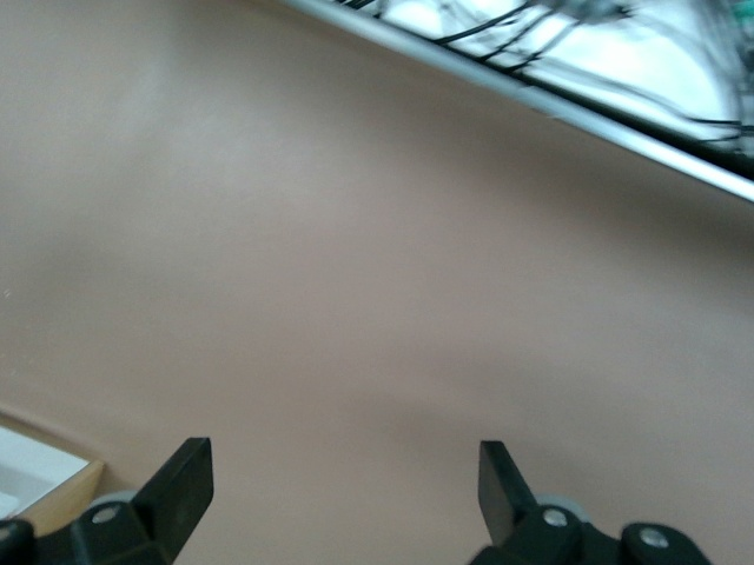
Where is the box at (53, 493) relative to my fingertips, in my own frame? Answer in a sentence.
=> The move that takes the tool tip to the box at (53, 493), in its own frame, is 30.4 cm to the left, 17.5 cm down and 26.0 cm forward.
